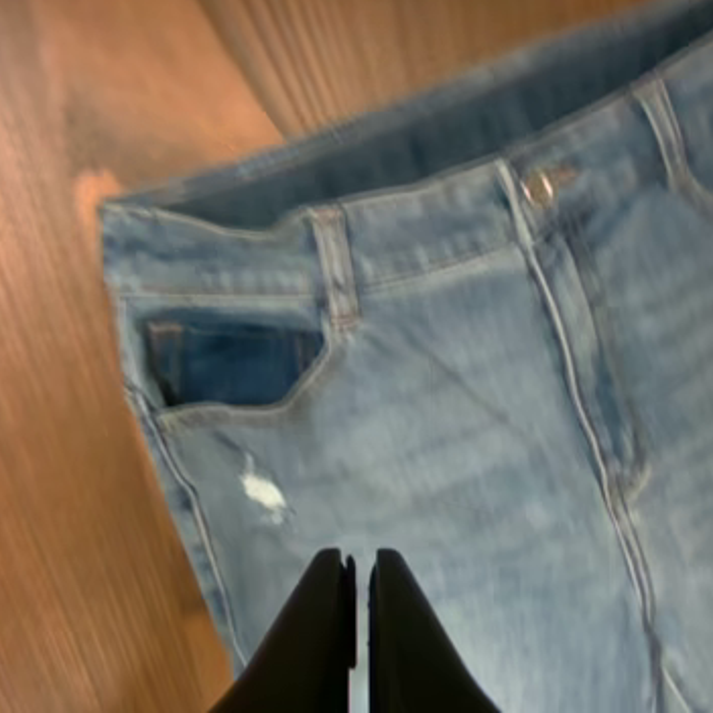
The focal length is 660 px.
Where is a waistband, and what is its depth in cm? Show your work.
Location: (411, 185)
Opposite edges: (475, 70), (537, 237)
Apparent size = √((537 - 475)² + (237 - 70)²) = 178 px
Real size ≈ 8.1 cm
Depth = focal length · real size / apparent size = 660 · 8.1 / 178 = 30.0 cm
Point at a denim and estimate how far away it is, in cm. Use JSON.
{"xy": [551, 330], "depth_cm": 32.3}
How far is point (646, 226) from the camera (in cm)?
31.9
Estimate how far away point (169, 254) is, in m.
0.29
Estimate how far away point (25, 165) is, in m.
0.28
